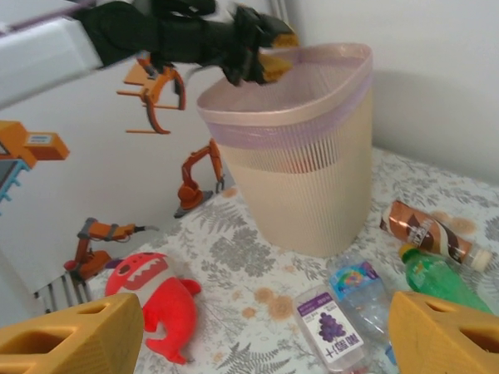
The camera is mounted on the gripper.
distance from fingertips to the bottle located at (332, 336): 384 mm.
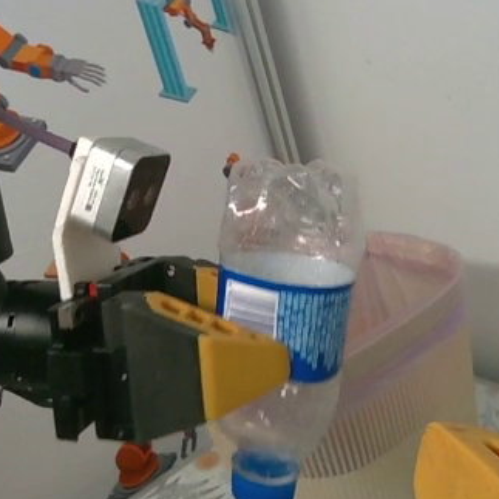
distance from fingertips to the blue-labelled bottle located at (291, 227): 161 mm.
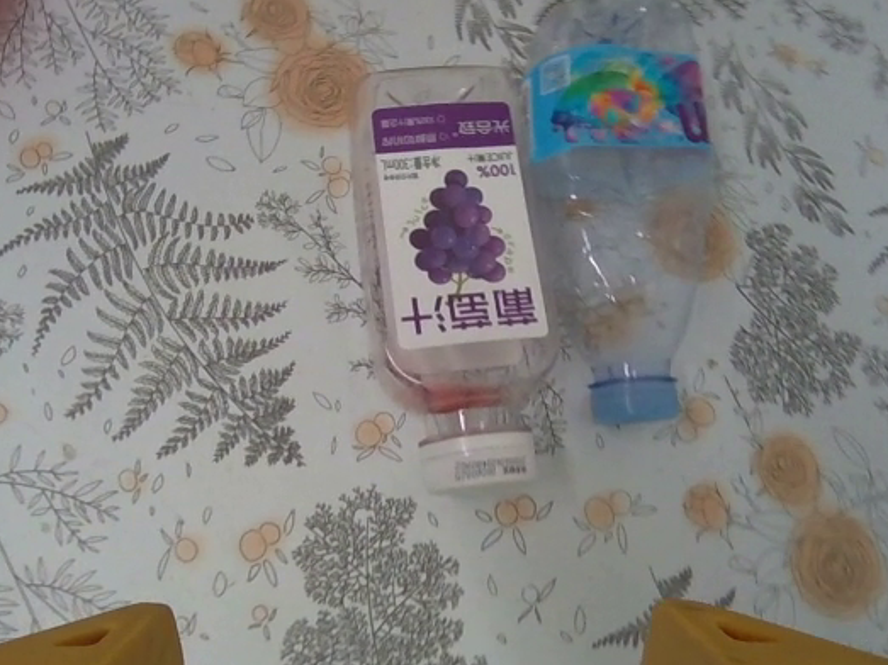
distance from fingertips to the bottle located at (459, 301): 153 mm.
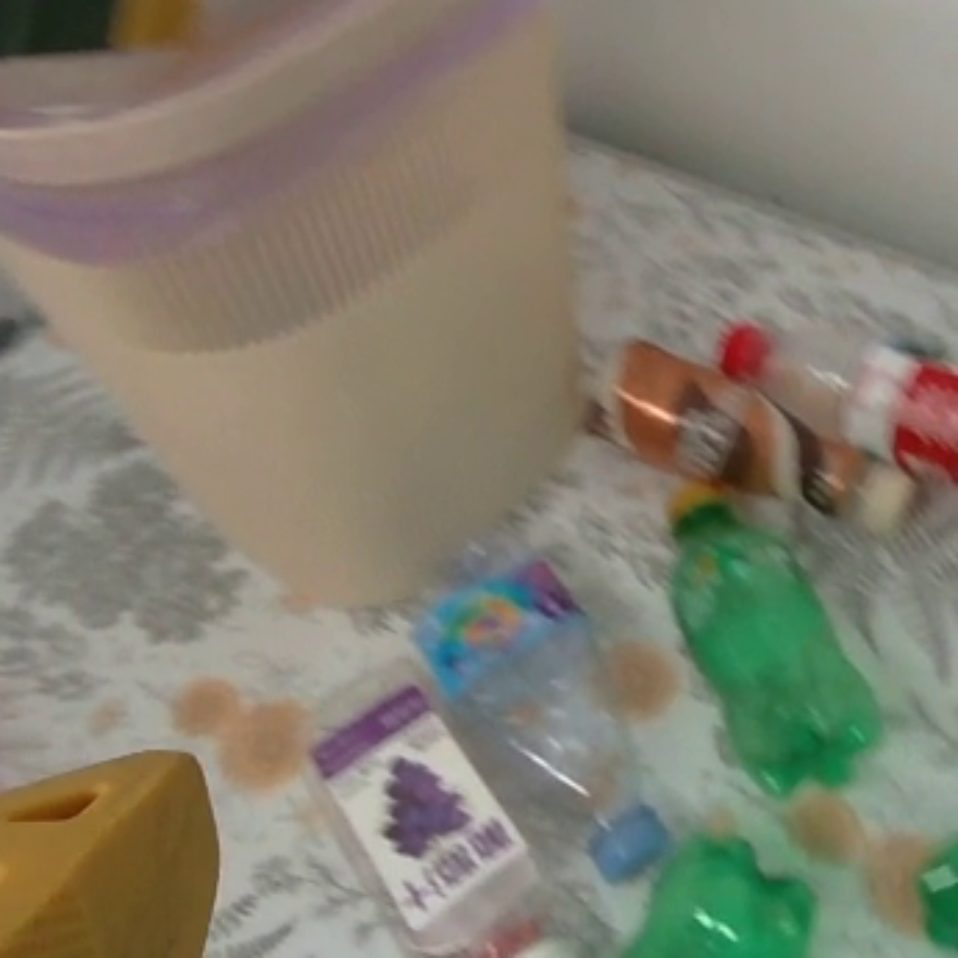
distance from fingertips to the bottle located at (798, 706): 355 mm.
